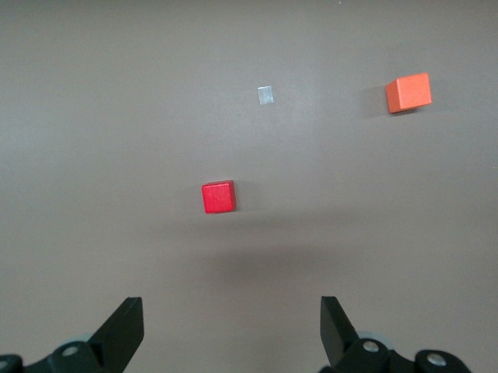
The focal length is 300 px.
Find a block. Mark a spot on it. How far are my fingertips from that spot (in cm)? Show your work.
Where the fingertips would meet: at (232, 303), depth ≈ 16.4 cm
Block: at (408, 92), depth ≈ 48.9 cm
Forward = object depth − fingertip depth = 48.9 − 16.4 = 32.5 cm
Right of the fingertips ≈ 26.7 cm
Down from the fingertips ≈ -22.1 cm
Total distance = √(forward² + right² + down²) = √(32.5² + 26.7² + (-22.1)²) = 47.5 cm
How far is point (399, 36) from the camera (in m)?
0.514
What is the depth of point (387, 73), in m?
0.521
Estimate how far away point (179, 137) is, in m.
0.555
